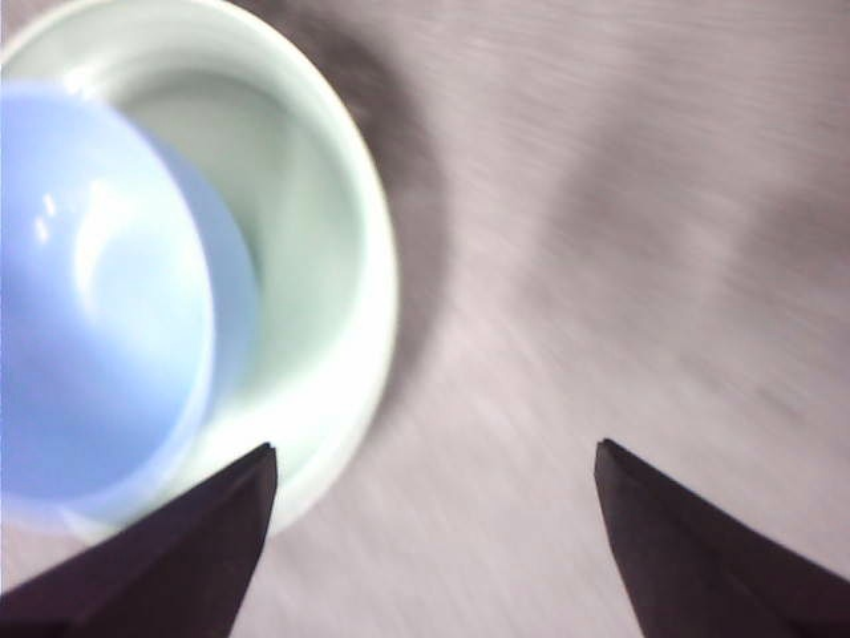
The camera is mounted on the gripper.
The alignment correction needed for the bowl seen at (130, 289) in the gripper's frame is 11 cm left and 0 cm up.
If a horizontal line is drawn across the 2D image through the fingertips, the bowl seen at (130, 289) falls above it.
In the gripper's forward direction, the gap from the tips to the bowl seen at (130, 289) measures 11 cm.
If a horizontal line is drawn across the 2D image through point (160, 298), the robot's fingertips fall below it.
